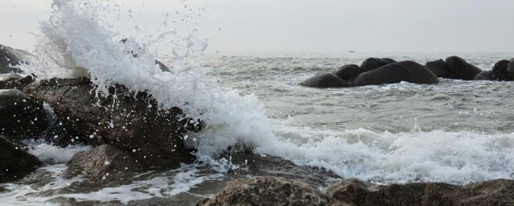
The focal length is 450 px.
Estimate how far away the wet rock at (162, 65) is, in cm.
1064.8
